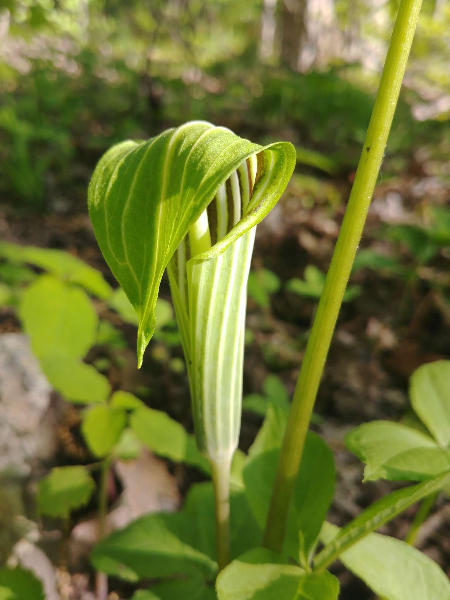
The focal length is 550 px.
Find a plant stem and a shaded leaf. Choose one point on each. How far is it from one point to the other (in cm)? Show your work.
Plant stem: pixel (221, 508), depth ≈ 18.2 cm
Shaded leaf: pixel (177, 539), depth ≈ 20.7 cm
Difference across the image ≈ 2.7 cm
Depth difference = 20.7 - 18.2 = 2.5 cm
Distance = √(difference across the image² + depth difference²) = √(2.7² + 2.5²) = 3.7 cm
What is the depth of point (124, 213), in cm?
12.6
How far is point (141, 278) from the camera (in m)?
0.12
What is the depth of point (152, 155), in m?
0.13
